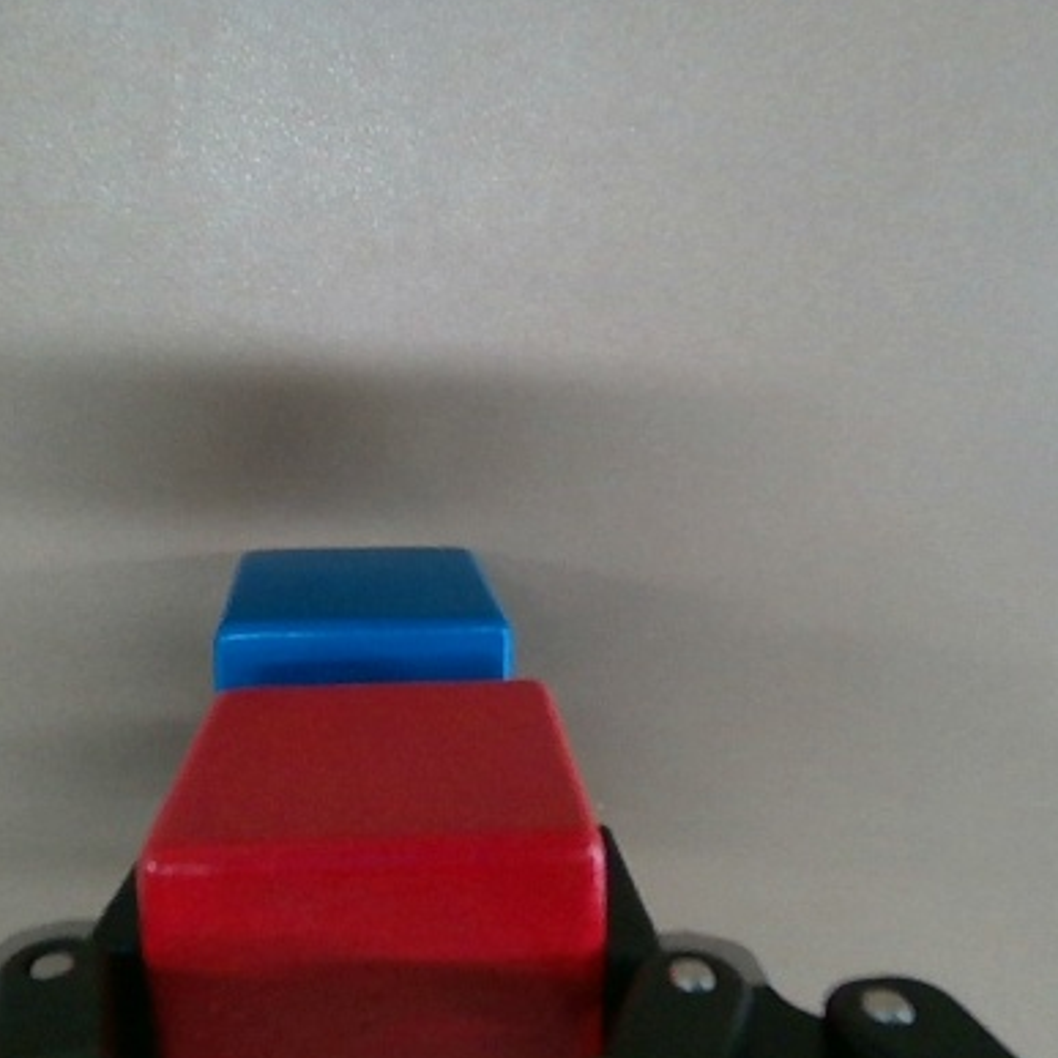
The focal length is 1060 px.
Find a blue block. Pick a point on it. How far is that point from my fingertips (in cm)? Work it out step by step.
Where the fingertips would meet: at (396, 876), depth ≈ 16.4 cm
Blue block: at (364, 619), depth ≈ 18.0 cm
Forward = object depth - fingertip depth = 18.0 - 16.4 = 1.6 cm
Right of the fingertips ≈ -0.6 cm
Down from the fingertips ≈ -3.8 cm
Straight-line distance = √(forward² + right² + down²) = √(1.6² + (-0.6)² + (-3.8)²) = 4.2 cm
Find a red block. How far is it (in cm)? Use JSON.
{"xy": [373, 925], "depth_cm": 11.9}
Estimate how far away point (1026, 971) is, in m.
0.26
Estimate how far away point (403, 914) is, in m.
0.12
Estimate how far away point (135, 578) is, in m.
0.22
